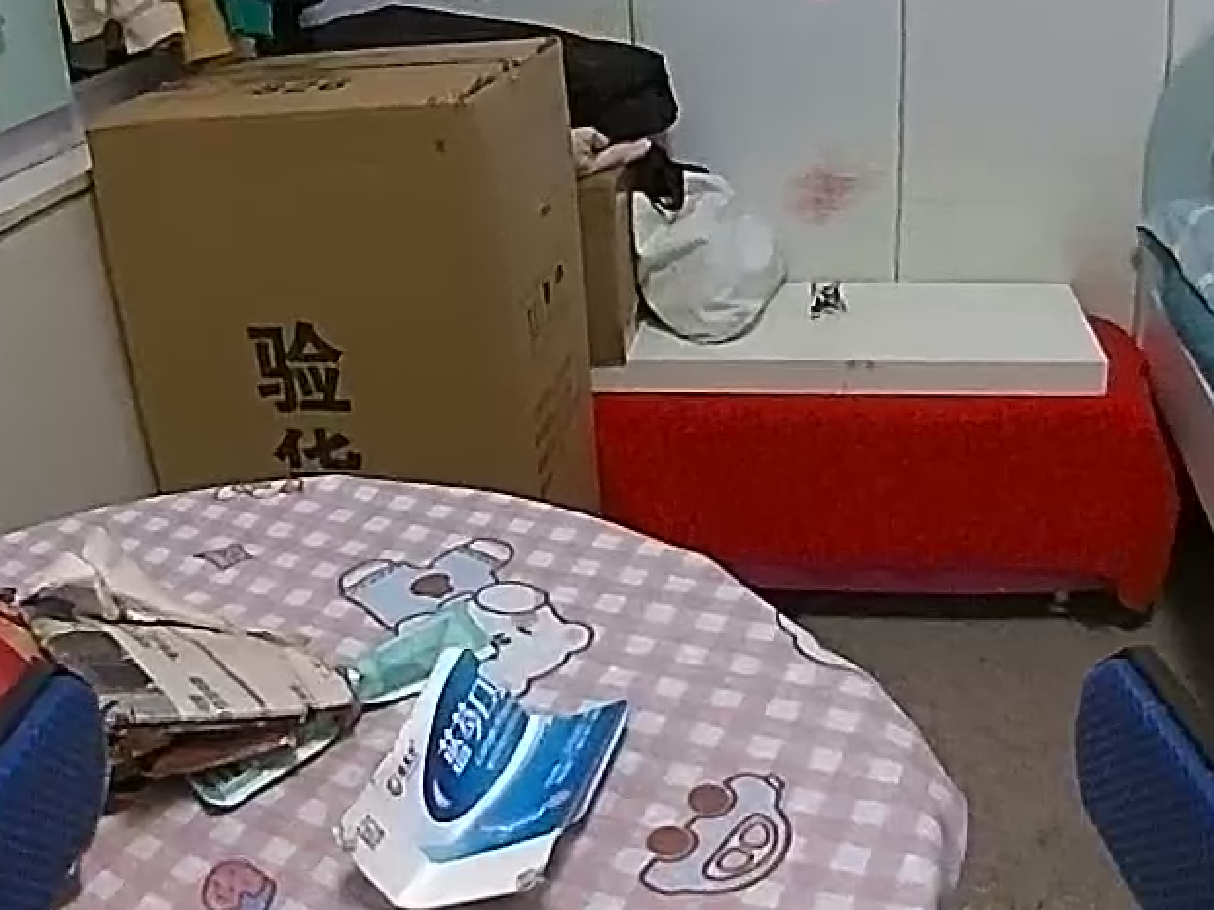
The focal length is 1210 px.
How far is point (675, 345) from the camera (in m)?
1.604
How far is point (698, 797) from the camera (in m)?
0.420
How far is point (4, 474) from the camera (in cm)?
108.2
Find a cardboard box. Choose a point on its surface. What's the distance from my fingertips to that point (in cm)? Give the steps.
Where the fingertips would meet: at (598, 658), depth ≈ 12.9 cm
Cardboard box: at (608, 246), depth ≈ 154.9 cm
Ahead = object depth - fingertip depth = 154.9 - 12.9 = 142.0 cm
Right of the fingertips ≈ 2.5 cm
Down from the fingertips ≈ -14.1 cm
Total distance = sqrt(ahead^2 + right^2 + down^2) = sqrt(142.0^2 + 2.5^2 + (-14.1)^2) = 142.7 cm
